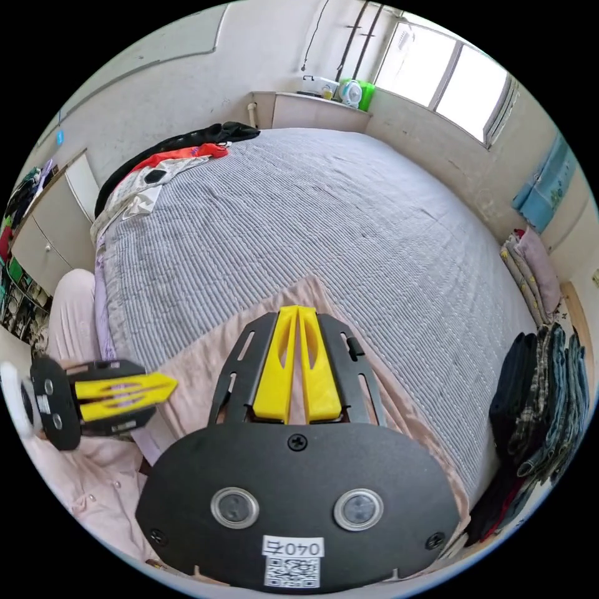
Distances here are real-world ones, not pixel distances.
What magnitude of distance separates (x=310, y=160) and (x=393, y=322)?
65.7 centimetres

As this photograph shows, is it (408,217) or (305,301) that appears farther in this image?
(408,217)

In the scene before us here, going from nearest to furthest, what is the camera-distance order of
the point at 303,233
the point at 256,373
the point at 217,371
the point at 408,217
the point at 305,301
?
the point at 256,373 → the point at 217,371 → the point at 305,301 → the point at 303,233 → the point at 408,217

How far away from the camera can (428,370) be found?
253 mm

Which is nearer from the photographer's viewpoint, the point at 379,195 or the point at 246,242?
the point at 246,242

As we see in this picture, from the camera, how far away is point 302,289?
0.27 m

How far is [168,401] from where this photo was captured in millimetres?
163

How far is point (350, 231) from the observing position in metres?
0.36

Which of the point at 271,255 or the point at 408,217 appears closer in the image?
the point at 271,255

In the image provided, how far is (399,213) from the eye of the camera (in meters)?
0.47

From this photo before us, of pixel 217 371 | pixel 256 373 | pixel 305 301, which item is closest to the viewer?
pixel 256 373

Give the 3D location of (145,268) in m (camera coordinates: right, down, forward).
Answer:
(-0.277, -0.065, 0.234)

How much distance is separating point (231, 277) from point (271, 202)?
22.9cm

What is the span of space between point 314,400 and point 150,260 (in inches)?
13.77

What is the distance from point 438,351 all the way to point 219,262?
1.434ft

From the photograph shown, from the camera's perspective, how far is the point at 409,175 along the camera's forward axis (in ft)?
2.51

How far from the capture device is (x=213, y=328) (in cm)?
21.6

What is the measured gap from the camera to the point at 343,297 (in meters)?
0.28

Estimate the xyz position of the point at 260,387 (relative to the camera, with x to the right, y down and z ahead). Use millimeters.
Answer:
(-17, 34, 67)

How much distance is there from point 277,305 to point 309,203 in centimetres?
29.6

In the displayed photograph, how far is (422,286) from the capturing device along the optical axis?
1.114 feet

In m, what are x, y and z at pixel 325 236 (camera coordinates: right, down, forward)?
(0.051, -0.141, 0.337)

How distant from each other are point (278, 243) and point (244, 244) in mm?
61
